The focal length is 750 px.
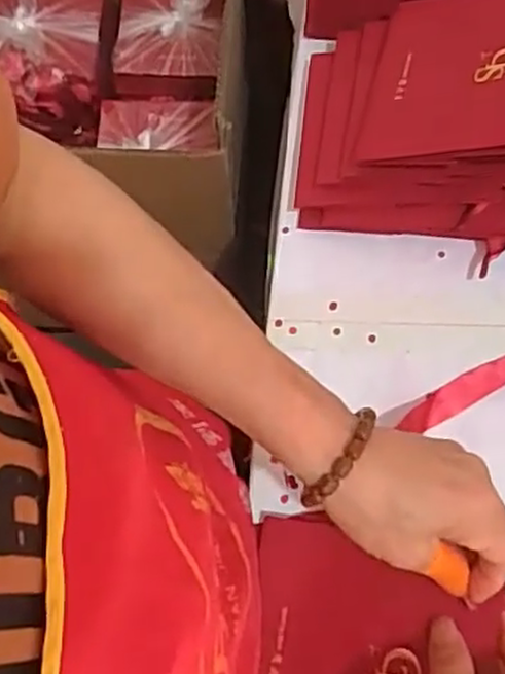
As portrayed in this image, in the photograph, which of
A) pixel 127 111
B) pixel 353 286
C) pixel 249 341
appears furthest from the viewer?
pixel 127 111

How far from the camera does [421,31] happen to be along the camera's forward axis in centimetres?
51.0

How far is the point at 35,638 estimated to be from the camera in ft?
0.56

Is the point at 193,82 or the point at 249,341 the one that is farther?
the point at 193,82

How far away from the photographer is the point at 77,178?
328mm

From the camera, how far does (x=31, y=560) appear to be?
0.571 ft

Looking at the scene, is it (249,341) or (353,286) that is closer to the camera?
(249,341)

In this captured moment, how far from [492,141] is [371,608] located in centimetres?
27.1

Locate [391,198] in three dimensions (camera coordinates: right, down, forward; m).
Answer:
(0.093, -0.093, 0.491)

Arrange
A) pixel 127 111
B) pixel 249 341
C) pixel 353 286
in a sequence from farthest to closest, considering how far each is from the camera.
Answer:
pixel 127 111 > pixel 353 286 > pixel 249 341

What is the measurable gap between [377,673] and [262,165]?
69.5 centimetres

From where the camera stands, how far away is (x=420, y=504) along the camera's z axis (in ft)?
1.09

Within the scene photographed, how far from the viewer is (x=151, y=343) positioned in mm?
337

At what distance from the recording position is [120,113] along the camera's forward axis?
805 millimetres

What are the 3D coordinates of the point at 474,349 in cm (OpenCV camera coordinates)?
(14.5, 0.8, 47.9)

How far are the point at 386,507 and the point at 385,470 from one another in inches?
0.63

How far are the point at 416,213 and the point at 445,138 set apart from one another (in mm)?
61

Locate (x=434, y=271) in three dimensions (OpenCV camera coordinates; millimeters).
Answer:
(126, -46, 507)

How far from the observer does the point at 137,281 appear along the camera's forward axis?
0.33 metres

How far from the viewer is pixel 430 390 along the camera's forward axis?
1.547 ft

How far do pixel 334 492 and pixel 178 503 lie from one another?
0.224 ft

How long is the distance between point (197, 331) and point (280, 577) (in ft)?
0.56
